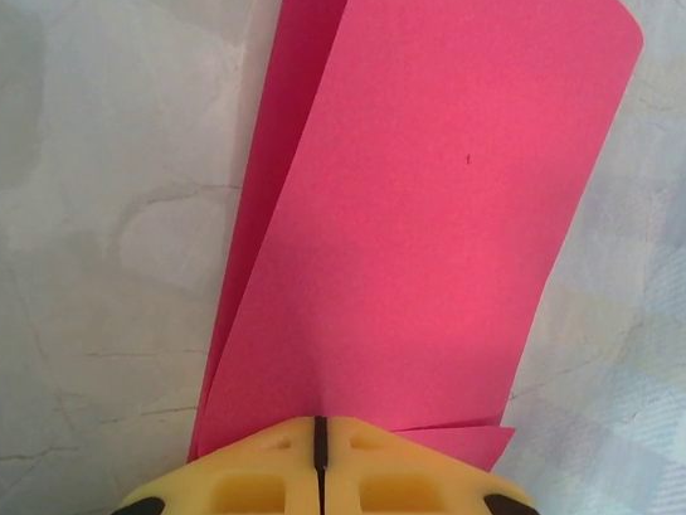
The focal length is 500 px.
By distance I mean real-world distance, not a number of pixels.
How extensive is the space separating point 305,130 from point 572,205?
0.09 m

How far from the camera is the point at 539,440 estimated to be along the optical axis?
0.17 metres

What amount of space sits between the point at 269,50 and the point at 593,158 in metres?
0.10

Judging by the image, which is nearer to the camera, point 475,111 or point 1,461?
point 1,461

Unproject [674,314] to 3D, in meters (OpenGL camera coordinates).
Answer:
(0.154, -0.026, -0.238)

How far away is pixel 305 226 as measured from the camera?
0.08 m

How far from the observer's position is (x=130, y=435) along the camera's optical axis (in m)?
0.07

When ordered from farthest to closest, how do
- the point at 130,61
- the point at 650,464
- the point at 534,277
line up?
the point at 650,464
the point at 534,277
the point at 130,61

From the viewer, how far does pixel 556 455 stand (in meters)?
0.18

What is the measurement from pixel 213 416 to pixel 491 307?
0.07 metres

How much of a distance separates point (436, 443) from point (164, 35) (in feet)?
0.34

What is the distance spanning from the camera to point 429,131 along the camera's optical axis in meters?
0.09

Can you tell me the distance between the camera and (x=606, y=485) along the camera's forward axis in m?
0.23

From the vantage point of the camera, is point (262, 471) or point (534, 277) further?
point (534, 277)

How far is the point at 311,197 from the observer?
0.08m

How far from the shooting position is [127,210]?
0.202 feet

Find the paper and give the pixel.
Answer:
(424, 204)

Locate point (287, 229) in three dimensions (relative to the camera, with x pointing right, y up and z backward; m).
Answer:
(-0.009, 0.004, -0.078)
